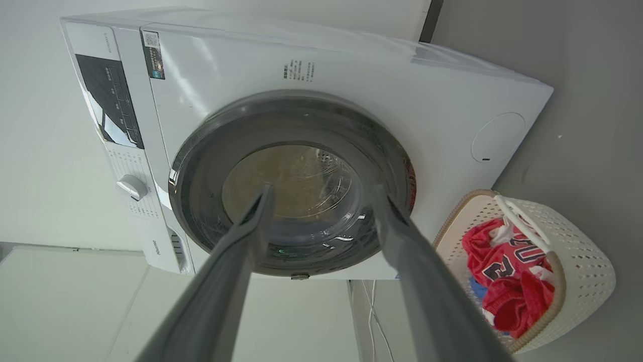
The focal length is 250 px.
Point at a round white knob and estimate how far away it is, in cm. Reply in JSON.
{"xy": [130, 186], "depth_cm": 48.3}
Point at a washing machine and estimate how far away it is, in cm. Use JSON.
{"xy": [239, 102], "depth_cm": 37.8}
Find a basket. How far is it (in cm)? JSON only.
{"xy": [581, 265], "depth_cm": 31.9}
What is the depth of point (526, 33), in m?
0.526
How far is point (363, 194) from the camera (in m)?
0.534
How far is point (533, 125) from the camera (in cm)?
50.5
